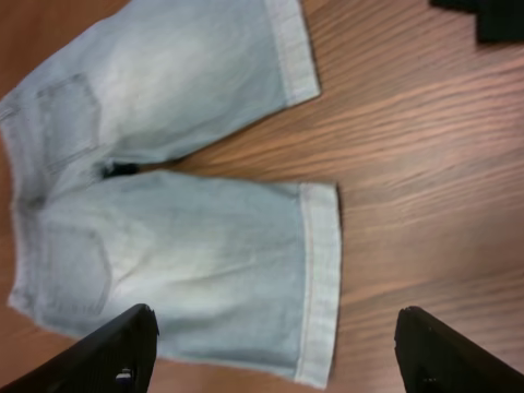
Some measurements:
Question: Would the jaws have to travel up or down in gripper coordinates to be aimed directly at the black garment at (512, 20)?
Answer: up

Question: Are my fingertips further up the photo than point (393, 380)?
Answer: yes

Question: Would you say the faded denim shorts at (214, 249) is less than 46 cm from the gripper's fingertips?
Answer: yes

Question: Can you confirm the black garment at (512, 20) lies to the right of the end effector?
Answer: yes

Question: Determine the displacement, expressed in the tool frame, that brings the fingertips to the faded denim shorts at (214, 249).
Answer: left: 7.2 cm, down: 15.5 cm, forward: 27.3 cm

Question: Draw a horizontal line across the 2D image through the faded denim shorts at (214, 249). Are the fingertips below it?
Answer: yes

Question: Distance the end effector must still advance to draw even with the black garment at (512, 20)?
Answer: 22.5 cm

